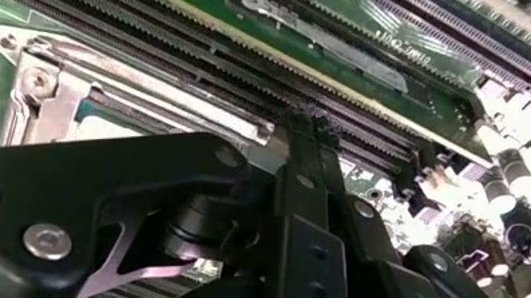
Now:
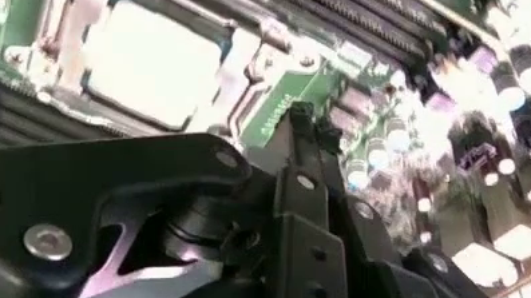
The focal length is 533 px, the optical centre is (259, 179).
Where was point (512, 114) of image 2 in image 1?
[503, 218]
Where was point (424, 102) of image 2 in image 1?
[413, 214]
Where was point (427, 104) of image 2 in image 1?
[416, 216]
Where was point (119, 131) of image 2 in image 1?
hidden
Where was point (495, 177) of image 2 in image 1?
[488, 280]
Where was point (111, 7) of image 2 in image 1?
[79, 121]
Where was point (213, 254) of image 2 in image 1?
on the gripper
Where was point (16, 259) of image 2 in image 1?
on the gripper
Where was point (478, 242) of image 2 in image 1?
out of view
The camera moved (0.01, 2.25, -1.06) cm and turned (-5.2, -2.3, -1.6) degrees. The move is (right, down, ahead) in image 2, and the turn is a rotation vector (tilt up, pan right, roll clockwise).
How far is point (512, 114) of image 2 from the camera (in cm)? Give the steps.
In image 1: (503, 218)
Lens distortion: small
With the camera's turn undone = (503, 218) rotated by (5.2, 2.3, 1.6) degrees = (528, 177)
Parallax in y = 177 - 114 = 63 px
Pixels from centre = 177 - 179 = -2 px
Depth = (focal length × move down - pixels from centre × move ahead) / parallax = (533 × 2.25 - (-2) × (-1.06)) / 63 = (1199.25 - 2.12) / 63 = 1197.13 / 63 = 19.0 cm
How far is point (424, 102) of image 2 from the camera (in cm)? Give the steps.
In image 1: (413, 214)
Lens distortion: small
With the camera's turn undone = (413, 214) rotated by (5.2, 2.3, 1.6) degrees = (436, 170)
Parallax in y = 170 - 102 = 68 px
Pixels from centre = 170 - 179 = -9 px
Depth = (focal length × move down - pixels from centre × move ahead) / parallax = (533 × 2.25 - (-9) × (-1.06)) / 68 = (1199.25 - 9.54) / 68 = 1189.71 / 68 = 17.5 cm
